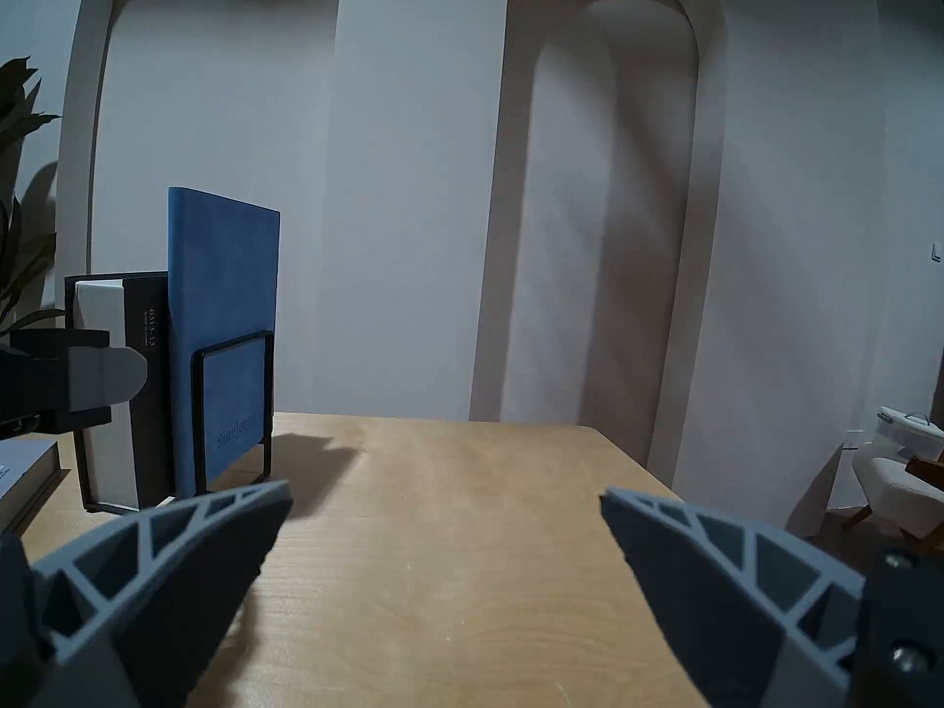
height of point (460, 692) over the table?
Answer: 0.0 centimetres
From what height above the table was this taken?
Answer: 21.1 centimetres
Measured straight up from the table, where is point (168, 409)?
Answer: 10.2 centimetres
